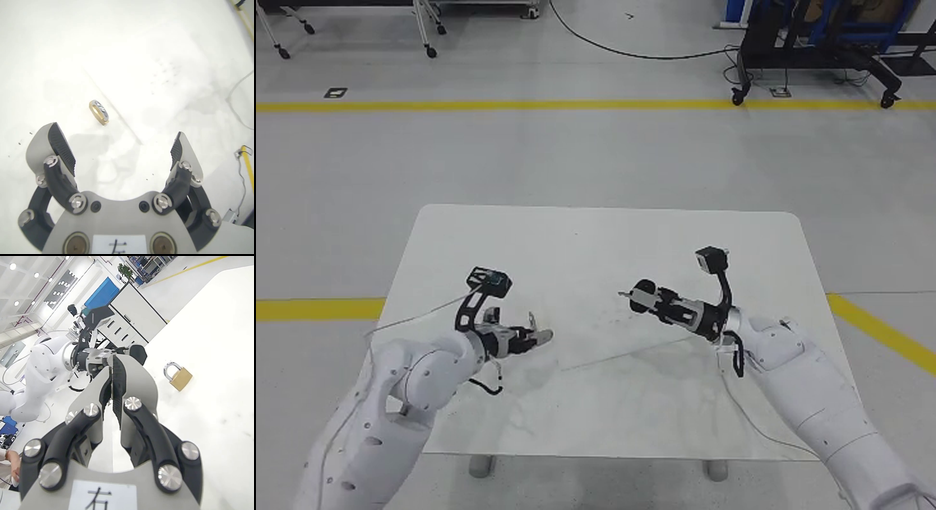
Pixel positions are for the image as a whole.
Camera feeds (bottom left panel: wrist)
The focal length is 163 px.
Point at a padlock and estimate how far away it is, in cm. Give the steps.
Pixel: (180, 378)
Edges: (169, 382), (183, 367)
Apparent size = √((183 - 169)² + (382 - 367)²) = 21 px
Actual size ≈ 4.1 cm
Depth = focal length × actual size / apparent size = 163 × 4.1 / 21 = 31.8 cm
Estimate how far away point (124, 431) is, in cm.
9.1
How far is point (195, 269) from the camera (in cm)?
310.6
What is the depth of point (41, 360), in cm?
40.2
